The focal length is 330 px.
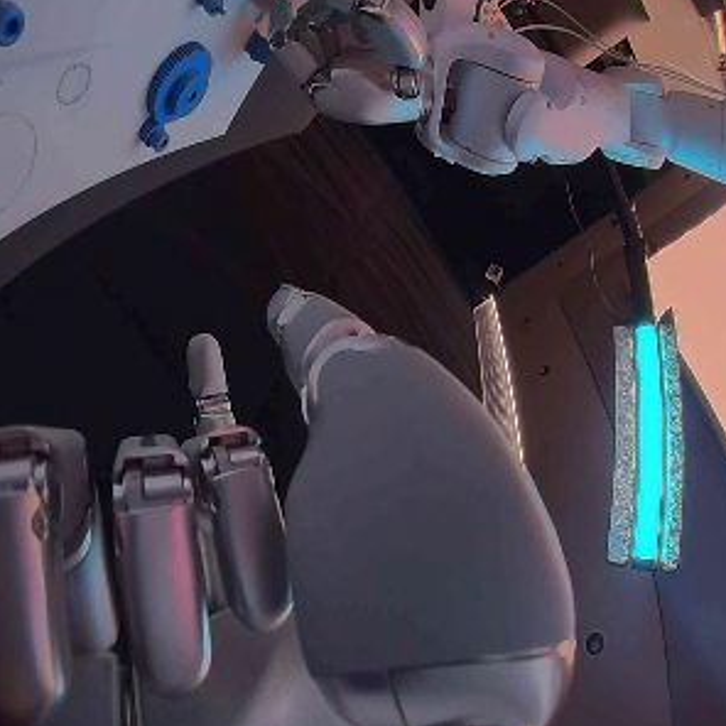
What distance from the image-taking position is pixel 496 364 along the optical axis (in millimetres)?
2309

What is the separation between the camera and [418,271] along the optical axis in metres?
2.302

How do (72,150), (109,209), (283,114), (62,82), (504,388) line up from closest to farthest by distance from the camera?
(62,82)
(72,150)
(109,209)
(283,114)
(504,388)

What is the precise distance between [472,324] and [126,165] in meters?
2.916

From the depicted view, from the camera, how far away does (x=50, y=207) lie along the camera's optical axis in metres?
0.160

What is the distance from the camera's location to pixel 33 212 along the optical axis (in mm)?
144

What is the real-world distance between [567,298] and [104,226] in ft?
8.378

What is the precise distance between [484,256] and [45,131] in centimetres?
295.6

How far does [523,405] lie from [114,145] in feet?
6.868

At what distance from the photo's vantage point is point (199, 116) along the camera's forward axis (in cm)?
28.1

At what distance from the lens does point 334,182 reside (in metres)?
1.644

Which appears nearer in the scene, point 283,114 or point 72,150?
point 72,150

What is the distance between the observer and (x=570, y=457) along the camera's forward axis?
1.474m

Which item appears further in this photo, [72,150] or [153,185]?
[153,185]

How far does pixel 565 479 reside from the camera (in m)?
1.424

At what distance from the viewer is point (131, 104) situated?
176 millimetres

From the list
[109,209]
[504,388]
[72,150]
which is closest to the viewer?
[72,150]

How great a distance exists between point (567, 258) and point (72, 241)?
9.544 ft

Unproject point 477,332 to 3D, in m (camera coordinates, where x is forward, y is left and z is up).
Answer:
(2.928, -1.029, 0.230)

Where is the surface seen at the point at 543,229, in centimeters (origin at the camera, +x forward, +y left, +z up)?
(252.9, -151.7, 89.8)

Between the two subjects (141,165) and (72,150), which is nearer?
(72,150)

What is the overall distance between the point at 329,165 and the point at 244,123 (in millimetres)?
1359

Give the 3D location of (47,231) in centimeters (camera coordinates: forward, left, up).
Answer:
(18.3, 25.1, 9.7)
